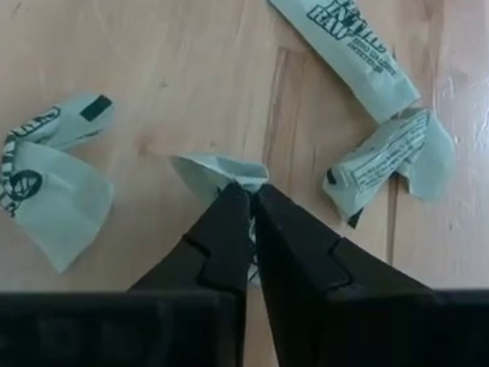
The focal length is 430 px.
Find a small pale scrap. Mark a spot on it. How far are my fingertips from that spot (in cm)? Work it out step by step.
Where the fingertips would meet: pixel (260, 208), depth: about 10.9 cm
Small pale scrap: pixel (53, 190), depth: about 9.6 cm
Ahead = object depth - fingertip depth = 9.6 - 10.9 = -1.3 cm
Right of the fingertips: about -4.8 cm
Down from the fingertips: about -0.6 cm
Total distance = sqrt(ahead^2 + right^2 + down^2) = sqrt((-1.3)^2 + (-4.8)^2 + (-0.6)^2) = 5.0 cm
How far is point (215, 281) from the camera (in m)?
0.06
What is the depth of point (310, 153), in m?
0.14
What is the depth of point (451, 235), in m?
0.14
